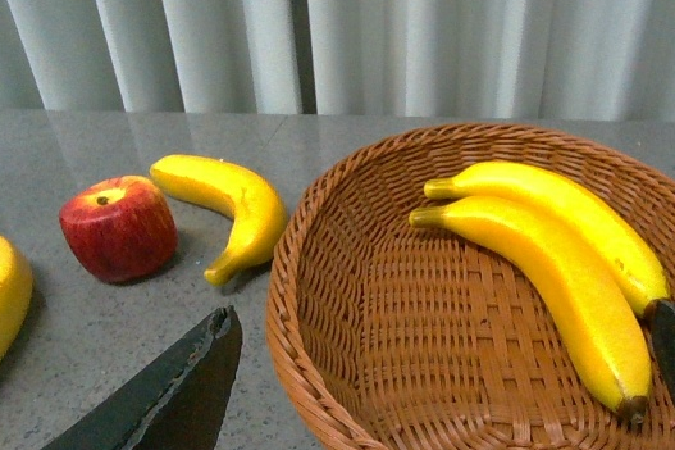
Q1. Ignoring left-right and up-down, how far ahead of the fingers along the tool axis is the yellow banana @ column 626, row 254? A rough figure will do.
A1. 174 mm

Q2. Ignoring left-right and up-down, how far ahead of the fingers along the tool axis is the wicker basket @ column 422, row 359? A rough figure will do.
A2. 123 mm

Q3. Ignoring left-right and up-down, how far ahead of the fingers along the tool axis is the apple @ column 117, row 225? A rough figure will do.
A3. 202 mm

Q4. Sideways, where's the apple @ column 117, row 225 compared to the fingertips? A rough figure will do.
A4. left: 186 mm

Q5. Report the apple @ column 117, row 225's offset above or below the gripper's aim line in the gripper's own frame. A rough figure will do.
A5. down: 108 mm

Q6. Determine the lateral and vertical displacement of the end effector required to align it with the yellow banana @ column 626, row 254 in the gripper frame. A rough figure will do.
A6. right: 134 mm, then down: 111 mm

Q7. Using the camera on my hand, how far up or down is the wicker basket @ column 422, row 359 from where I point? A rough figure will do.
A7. down: 144 mm

